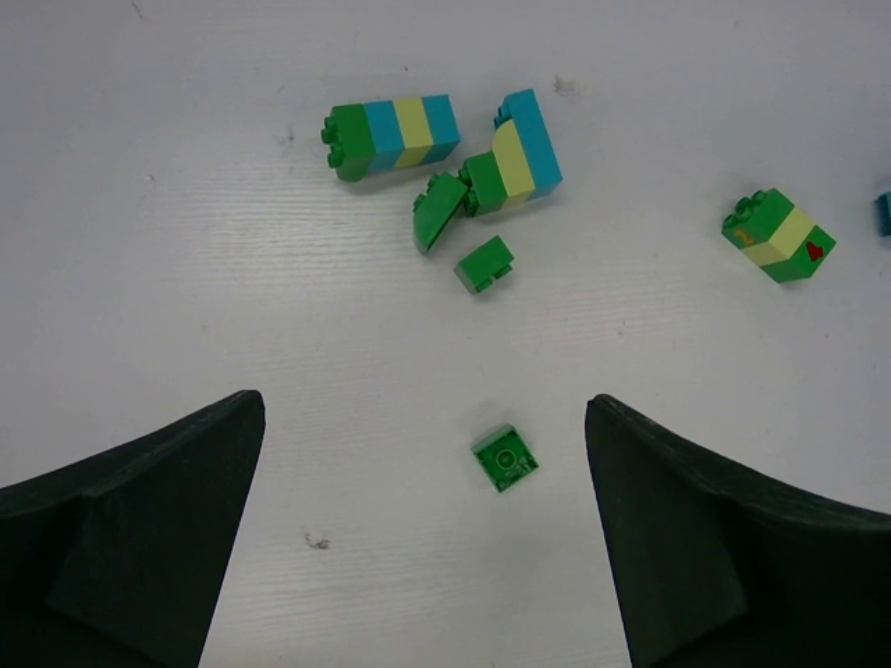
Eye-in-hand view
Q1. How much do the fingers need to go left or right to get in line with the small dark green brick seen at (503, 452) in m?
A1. right by 0.047

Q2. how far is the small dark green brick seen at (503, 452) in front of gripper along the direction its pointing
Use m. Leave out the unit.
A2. 0.090

